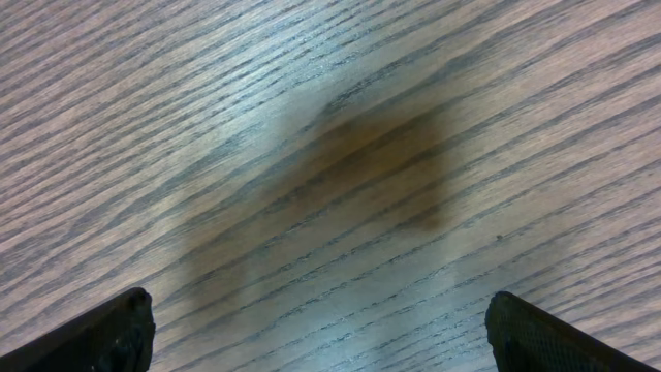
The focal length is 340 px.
Q1. farther from camera: point (555, 344) than point (484, 309)? True or false?
A1. False

Q2. What distance separates point (588, 136) from the camera (cm)? A rough figure will do.
A2. 11cm

Q3. How far is point (516, 183) from where the picture was taken (cm)? A rough figure will do.
A3. 12cm

Q4. camera to point (285, 304) distance pls
Measure in cm. A rough figure will do.
A4. 13cm

